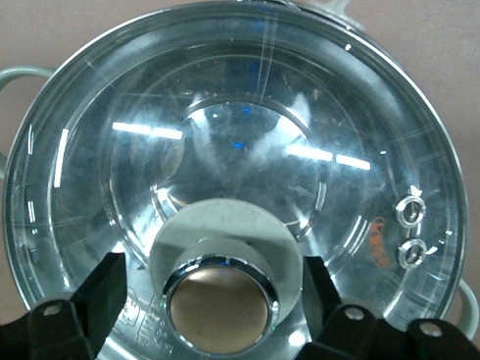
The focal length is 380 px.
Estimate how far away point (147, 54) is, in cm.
18.3
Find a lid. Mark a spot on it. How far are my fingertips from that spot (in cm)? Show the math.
Where the fingertips would meet: at (214, 282), depth ≈ 16.4 cm
Lid: at (260, 102), depth ≈ 19.5 cm
Ahead = object depth - fingertip depth = 19.5 - 16.4 = 3.1 cm
Right of the fingertips ≈ 2.2 cm
Down from the fingertips ≈ -8.1 cm
Distance = √(ahead² + right² + down²) = √(3.1² + 2.2² + (-8.1)²) = 8.9 cm
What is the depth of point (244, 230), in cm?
15.7
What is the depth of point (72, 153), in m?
0.202
